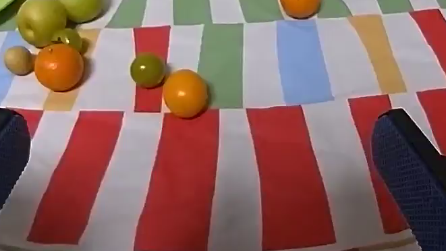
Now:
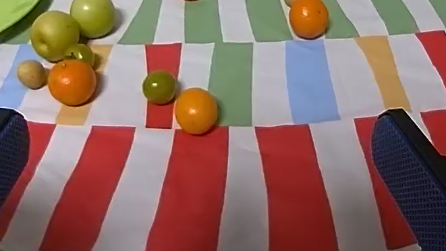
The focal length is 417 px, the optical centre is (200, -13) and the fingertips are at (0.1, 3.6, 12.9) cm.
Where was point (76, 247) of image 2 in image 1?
[64, 237]
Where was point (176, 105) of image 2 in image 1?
[165, 88]
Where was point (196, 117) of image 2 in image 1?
[185, 100]
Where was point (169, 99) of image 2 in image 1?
[157, 82]
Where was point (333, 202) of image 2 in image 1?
[328, 185]
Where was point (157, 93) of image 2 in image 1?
[145, 76]
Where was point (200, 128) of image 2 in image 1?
[189, 111]
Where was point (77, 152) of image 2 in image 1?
[64, 138]
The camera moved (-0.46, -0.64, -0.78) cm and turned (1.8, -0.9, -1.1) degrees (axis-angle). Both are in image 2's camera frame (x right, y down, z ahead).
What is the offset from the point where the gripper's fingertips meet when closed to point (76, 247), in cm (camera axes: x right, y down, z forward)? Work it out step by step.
In image 1: (64, 237)
Lens distortion: too large to triangulate
Depth by eye ≈ 22.0 cm
Right of the camera ≈ -7.9 cm
Down from the camera ≈ 16.6 cm
Offset = (right, down, depth) - fingertips = (-7.9, 16.6, 22.0) - (0.1, 3.6, 12.9) = (-8.0, 13.0, 9.1) cm
Is that point where the fingertips would close? no
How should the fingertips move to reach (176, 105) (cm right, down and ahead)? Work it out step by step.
In image 1: (165, 88)
Lens distortion: small
Without the rotation = (165, 88) rotated by (-1.8, 0.9, 1.1) degrees = (169, 101)
Parallax in x = 169 - 176 = -7 px, too small to triangulate
Depth by eye ≈ 30.6 cm
Right of the camera ≈ -1.8 cm
Down from the camera ≈ 8.9 cm
Offset = (right, down, depth) - fingertips = (-1.8, 8.9, 30.6) - (0.1, 3.6, 12.9) = (-1.9, 5.3, 17.7) cm
Is that point where the fingertips would close? no
